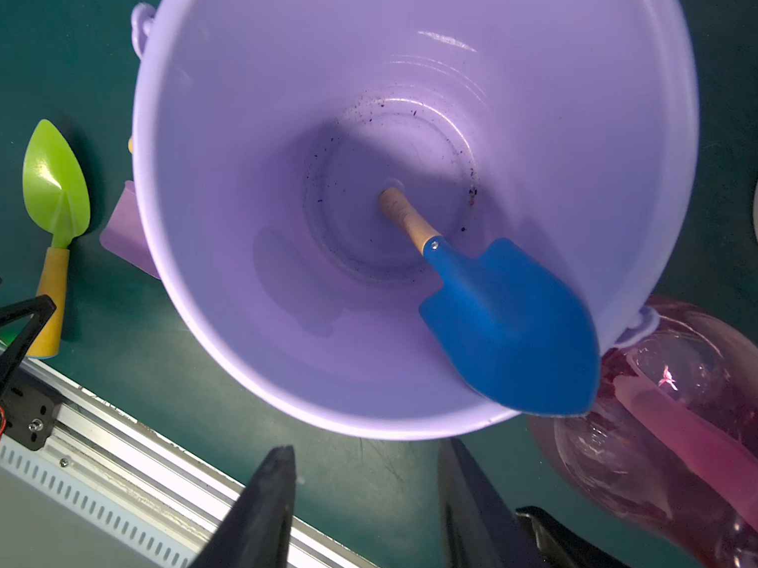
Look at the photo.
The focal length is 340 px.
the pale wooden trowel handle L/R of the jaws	right
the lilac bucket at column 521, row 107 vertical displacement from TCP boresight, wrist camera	up 83 mm
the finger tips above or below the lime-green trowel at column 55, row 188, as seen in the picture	below
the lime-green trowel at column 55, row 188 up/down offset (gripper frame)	up 16 mm
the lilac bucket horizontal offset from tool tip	right 99 mm
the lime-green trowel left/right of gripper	left
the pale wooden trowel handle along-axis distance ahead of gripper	189 mm
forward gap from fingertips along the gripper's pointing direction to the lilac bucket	158 mm
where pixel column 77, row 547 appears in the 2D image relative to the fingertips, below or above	below
